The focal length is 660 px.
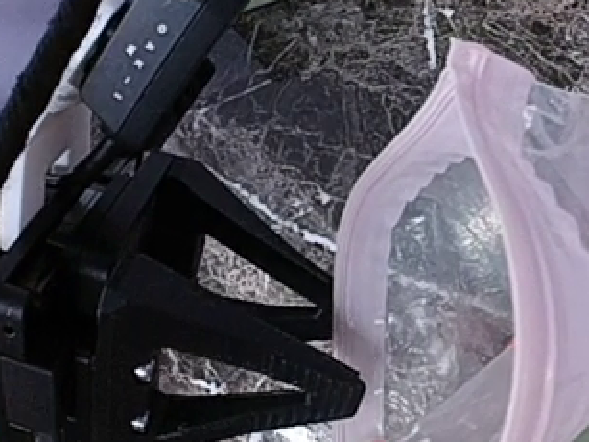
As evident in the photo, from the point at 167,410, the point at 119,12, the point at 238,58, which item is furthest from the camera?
the point at 238,58

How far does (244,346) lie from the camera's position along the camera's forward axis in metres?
0.172

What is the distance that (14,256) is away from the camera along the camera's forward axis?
0.520 ft

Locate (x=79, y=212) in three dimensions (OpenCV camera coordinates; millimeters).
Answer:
(-60, -2, 178)

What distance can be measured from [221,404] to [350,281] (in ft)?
0.173

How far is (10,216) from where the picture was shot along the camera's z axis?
17.1cm

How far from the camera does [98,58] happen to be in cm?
14.3

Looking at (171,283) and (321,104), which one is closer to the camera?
(171,283)

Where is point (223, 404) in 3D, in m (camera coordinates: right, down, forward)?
(-0.022, 0.054, 0.189)

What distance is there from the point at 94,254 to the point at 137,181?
0.116ft

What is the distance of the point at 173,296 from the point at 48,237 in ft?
0.122

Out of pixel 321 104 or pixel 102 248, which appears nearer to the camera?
pixel 102 248

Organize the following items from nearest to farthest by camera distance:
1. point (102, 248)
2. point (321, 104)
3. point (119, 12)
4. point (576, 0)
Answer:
point (119, 12) < point (102, 248) < point (576, 0) < point (321, 104)

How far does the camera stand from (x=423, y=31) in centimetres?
39.5

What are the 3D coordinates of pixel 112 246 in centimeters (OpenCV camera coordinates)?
(-4.8, 0.7, 16.9)

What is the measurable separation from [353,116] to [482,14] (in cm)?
10.2

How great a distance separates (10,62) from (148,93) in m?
0.578

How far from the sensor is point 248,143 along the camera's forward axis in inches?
17.40

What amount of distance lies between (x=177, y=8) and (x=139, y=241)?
3.06 inches

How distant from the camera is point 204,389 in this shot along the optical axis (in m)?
0.396

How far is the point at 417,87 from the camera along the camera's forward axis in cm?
38.4

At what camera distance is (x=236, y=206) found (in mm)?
208
